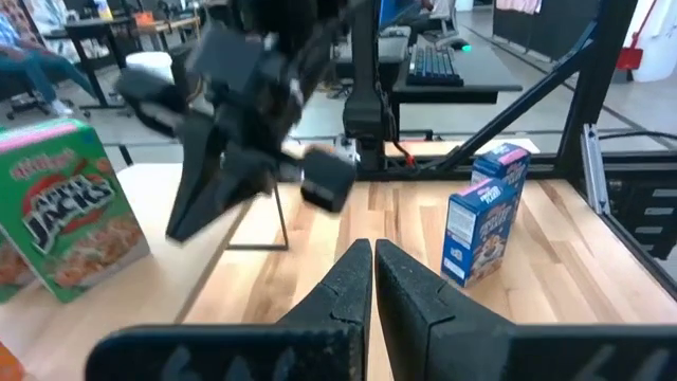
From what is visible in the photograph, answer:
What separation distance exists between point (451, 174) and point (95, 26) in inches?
167.03

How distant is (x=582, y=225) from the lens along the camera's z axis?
0.516m

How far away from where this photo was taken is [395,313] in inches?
3.10

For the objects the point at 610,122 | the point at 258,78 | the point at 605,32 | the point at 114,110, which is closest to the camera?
the point at 258,78

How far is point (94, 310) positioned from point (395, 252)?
26.3 cm

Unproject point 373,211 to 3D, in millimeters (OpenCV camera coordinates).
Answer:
(55, 30, 586)

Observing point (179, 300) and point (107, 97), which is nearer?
point (179, 300)

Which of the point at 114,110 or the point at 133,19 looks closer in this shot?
the point at 133,19

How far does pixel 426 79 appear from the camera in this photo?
0.974m

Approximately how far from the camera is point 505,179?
462 millimetres

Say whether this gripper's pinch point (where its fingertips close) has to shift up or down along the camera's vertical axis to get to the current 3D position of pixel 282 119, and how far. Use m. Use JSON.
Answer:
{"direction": "up", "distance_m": 0.074}

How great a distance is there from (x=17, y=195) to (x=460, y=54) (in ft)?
4.373

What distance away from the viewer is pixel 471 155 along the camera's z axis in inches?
24.91

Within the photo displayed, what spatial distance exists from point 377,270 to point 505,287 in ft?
1.312

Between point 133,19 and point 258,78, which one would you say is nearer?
point 258,78

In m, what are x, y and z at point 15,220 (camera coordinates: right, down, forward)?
(-0.210, 0.017, 0.218)

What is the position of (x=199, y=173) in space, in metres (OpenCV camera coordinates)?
(-0.099, -0.014, 0.238)

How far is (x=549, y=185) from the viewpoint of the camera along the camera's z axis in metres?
0.613

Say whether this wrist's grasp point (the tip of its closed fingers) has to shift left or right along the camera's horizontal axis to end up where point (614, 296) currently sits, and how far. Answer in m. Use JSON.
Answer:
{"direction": "right", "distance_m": 0.315}

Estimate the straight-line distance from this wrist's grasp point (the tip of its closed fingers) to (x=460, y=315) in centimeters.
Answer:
5.0

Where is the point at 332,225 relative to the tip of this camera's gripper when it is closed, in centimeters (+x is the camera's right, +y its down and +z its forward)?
(-2.4, 3.3, 44.9)

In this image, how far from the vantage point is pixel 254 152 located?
248mm

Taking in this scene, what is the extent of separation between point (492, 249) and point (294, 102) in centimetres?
31.1

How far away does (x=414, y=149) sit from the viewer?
0.759 meters

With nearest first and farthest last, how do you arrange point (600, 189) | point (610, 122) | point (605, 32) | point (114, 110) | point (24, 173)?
point (24, 173) → point (605, 32) → point (600, 189) → point (610, 122) → point (114, 110)

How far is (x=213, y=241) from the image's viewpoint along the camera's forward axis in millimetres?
311

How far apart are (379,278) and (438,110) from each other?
319.3 cm
